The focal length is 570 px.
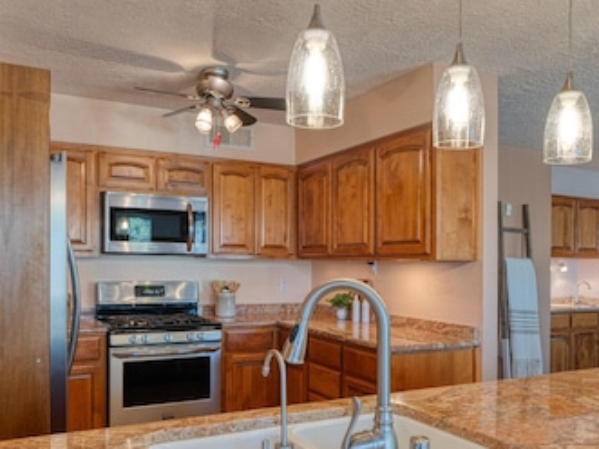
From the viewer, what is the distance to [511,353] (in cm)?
403

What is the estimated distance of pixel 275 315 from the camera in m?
4.68

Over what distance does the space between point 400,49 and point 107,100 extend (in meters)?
2.20

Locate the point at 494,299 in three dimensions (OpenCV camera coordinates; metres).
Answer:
(1.13, 0.44, 3.21)

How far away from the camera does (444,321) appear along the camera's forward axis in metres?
3.44

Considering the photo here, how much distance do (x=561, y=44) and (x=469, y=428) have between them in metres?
2.26

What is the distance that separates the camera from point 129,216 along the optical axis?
162 inches

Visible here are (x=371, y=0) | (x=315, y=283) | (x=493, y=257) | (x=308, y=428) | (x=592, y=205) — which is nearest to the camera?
(x=308, y=428)

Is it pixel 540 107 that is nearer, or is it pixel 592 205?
pixel 540 107

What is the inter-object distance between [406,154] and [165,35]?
1464mm

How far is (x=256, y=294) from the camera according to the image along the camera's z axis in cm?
481

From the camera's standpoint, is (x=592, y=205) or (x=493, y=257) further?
(x=592, y=205)

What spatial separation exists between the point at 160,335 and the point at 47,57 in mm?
1770

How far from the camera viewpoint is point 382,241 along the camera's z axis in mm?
3575

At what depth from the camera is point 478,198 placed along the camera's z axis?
3225mm

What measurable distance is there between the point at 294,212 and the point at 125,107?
1486 mm

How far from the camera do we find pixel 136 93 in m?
3.99

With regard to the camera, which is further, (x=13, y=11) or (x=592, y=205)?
(x=592, y=205)

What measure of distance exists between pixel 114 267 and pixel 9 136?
8.43 ft

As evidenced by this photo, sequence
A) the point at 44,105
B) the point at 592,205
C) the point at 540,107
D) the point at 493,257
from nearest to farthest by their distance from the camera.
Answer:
1. the point at 44,105
2. the point at 493,257
3. the point at 540,107
4. the point at 592,205

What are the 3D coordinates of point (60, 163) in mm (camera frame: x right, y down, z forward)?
(-868, -212, 2127)

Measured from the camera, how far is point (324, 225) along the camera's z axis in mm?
4232

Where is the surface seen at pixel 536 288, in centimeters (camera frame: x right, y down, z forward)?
(191, 52, 447)
